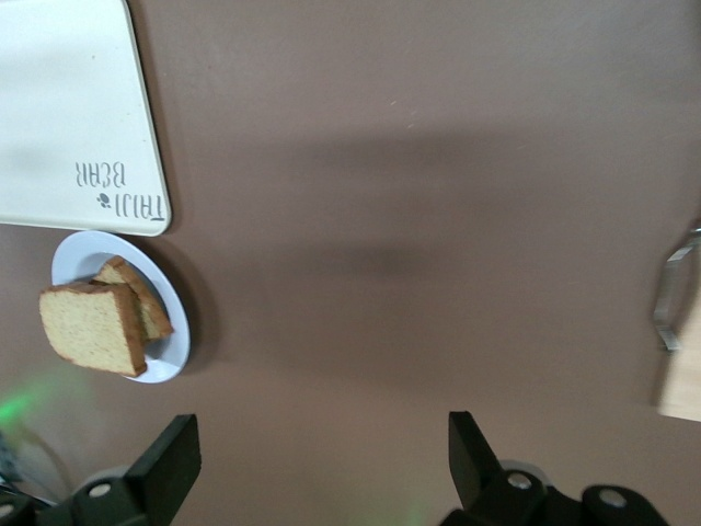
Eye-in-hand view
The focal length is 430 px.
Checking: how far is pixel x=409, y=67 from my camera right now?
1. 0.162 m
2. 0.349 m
2. 0.349 m
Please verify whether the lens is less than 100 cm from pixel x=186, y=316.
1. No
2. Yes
2. Yes
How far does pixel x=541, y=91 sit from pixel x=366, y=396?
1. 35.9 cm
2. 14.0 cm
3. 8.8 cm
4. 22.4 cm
1. 35.9 cm
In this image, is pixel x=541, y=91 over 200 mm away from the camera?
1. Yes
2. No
1. Yes
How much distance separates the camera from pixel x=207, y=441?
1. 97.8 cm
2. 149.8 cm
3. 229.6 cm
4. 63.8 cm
4. 63.8 cm
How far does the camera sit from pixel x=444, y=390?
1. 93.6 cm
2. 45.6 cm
2. 45.6 cm
